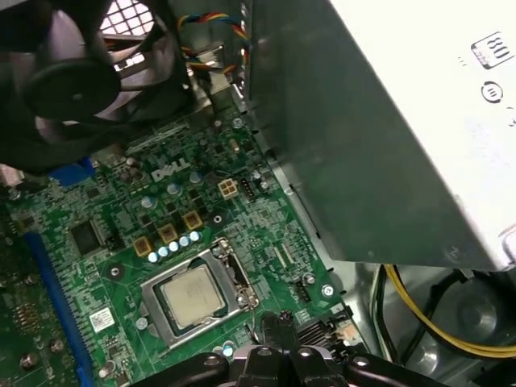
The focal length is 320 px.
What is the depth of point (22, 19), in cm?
10.3
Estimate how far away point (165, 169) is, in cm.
22.3
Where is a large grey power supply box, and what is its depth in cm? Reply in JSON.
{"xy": [384, 101], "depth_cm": 8.9}
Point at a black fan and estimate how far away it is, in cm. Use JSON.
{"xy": [72, 98], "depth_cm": 12.9}
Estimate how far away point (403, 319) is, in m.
0.221
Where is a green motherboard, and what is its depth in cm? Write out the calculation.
Position in the image: (190, 193)
Edges: (70, 308), (286, 197)
Size in the image = √((286 - 70)² + (308 - 197)²) = 243 px
Physical size ≈ 15.9 cm
Distance = focal length · physical size / size in the image = 320 · 15.9 / 243 = 20.9 cm
